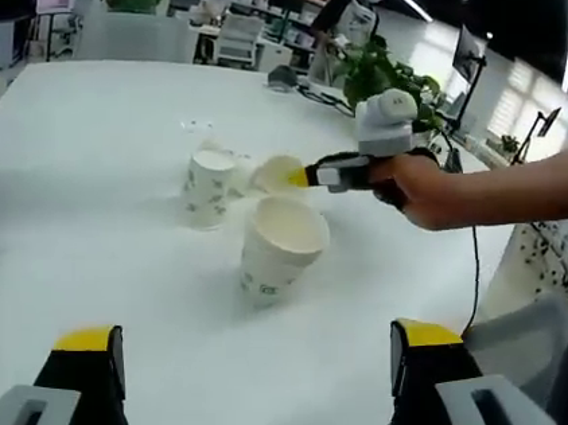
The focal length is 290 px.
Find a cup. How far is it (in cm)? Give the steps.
Position in the image: (288, 234)
Opposite edges: (248, 226), (302, 271)
Apparent span = sqrt((302 - 248)^2 + (271 - 226)^2) = 70 px
Real span: about 6.1 cm
Depth = focal length * real span / apparent span = 290 * 6.1 / 70 = 25.3 cm
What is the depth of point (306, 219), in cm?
26.2
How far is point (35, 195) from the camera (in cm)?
30.7
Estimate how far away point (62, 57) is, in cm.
297.6
